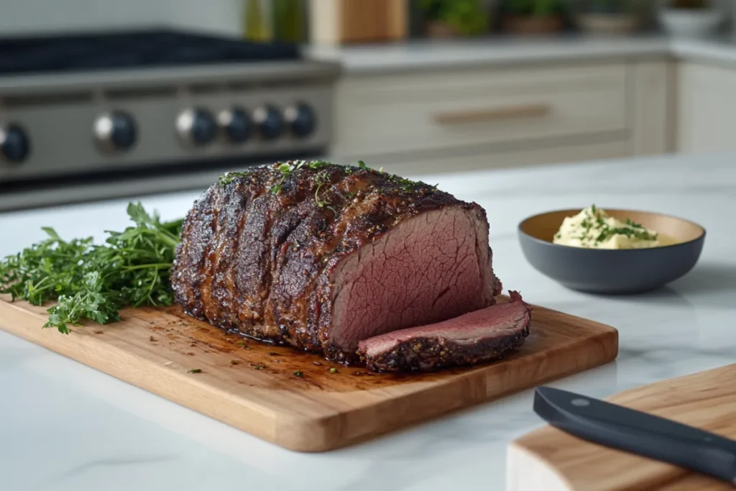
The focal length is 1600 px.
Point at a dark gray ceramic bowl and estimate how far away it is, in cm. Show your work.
Location: (614, 261)
Edges: (524, 253), (699, 254)
Span in the image = √((699 - 524)² + (254 - 253)²) = 175 px
Real span ≈ 13.6 cm
Depth = focal length × real span / span in the image = 1600 × 13.6 / 175 = 124.3 cm
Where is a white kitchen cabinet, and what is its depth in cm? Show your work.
Location: (504, 116)
Edges: (336, 125), (669, 108)
Span in the image = √((669 - 336)² + (125 - 108)²) = 333 px
Real span ≈ 54.2 cm
Depth = focal length × real span / span in the image = 1600 × 54.2 / 333 = 260.4 cm
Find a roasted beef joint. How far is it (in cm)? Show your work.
Location: (330, 257)
Edges: (177, 251), (489, 261)
Span in the image = √((489 - 177)² + (261 - 251)²) = 312 px
Real span ≈ 22.1 cm
Depth = focal length × real span / span in the image = 1600 × 22.1 / 312 = 113.3 cm
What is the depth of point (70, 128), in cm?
216.2
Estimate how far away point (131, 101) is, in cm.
220.4
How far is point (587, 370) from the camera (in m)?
1.109
